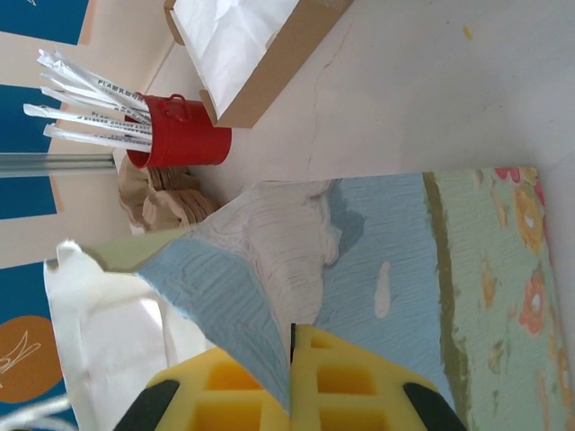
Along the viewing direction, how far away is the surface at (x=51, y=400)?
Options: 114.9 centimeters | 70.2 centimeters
70.2 centimeters
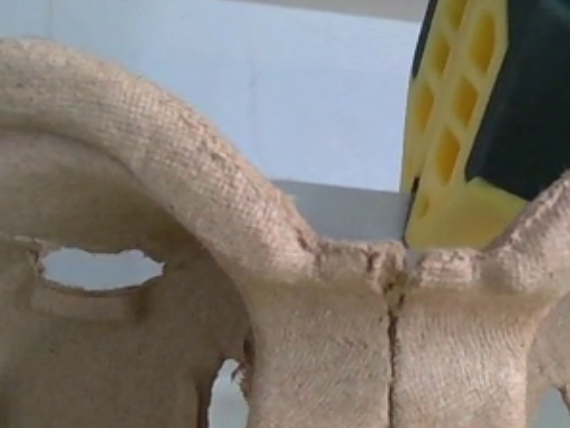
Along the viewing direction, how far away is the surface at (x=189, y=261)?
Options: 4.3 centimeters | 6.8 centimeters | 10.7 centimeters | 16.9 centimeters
10.7 centimeters
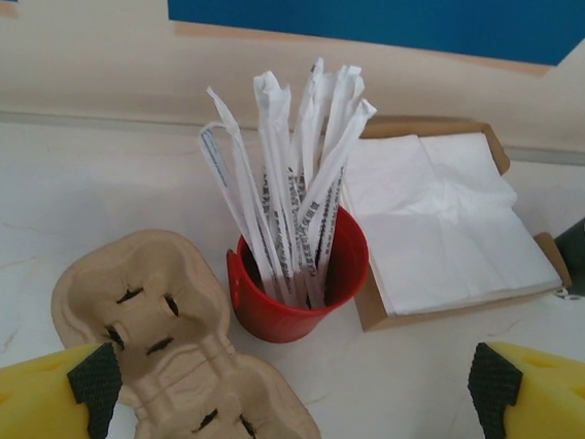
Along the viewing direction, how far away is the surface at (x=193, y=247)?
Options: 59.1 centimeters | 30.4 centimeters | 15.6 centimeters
30.4 centimeters
